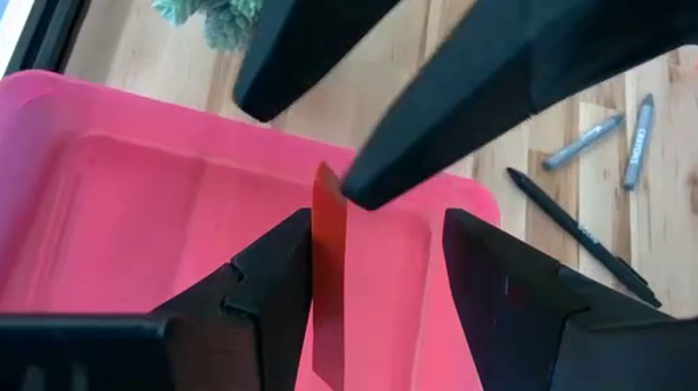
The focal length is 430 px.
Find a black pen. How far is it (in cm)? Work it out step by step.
Pixel: (616, 265)
Edges: (510, 168), (659, 305)
Size in pixels = sqrt((659 - 510)**2 + (305 - 168)**2) = 202 px
Actual size ~ 14.4 cm
Depth = focal length * actual size / size in pixels = 430 * 14.4 / 202 = 30.7 cm
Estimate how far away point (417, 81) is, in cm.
6.9
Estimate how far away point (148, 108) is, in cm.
21.7
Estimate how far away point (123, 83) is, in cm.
27.4
